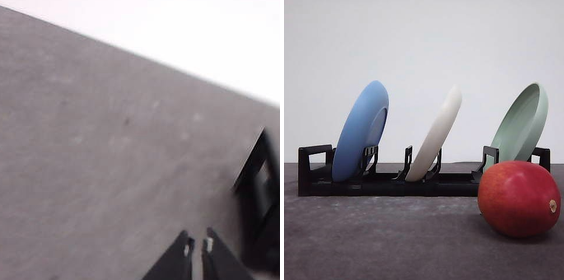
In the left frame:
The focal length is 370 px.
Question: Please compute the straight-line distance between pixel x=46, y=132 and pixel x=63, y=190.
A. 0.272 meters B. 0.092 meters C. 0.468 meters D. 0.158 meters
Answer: B

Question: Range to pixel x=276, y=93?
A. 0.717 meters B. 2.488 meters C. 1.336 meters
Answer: A

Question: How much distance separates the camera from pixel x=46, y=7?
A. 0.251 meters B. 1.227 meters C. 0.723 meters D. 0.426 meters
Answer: C

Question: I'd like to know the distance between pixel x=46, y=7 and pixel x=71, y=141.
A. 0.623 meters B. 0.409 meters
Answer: B

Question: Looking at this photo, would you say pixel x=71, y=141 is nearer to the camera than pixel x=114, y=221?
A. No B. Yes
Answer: A

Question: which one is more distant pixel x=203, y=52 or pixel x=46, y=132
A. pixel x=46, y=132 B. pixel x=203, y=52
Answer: B

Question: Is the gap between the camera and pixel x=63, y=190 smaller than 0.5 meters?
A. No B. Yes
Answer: B

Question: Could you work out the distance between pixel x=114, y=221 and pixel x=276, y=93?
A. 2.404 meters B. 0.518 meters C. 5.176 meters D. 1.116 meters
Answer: B

